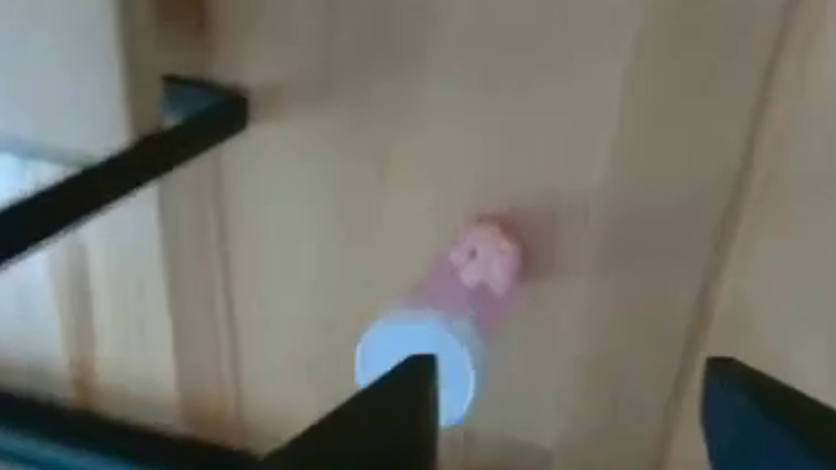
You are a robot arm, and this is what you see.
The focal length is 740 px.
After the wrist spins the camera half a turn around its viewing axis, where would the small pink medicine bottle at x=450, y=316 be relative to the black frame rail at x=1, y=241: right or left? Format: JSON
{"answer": "left"}

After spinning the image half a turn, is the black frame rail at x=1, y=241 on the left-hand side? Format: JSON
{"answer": "no"}

